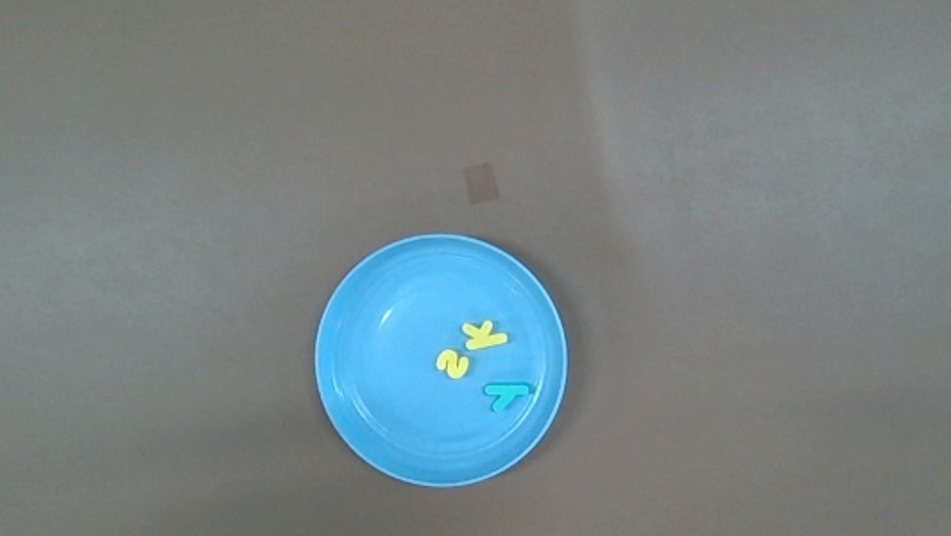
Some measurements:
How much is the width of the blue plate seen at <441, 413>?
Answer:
19.6 centimeters
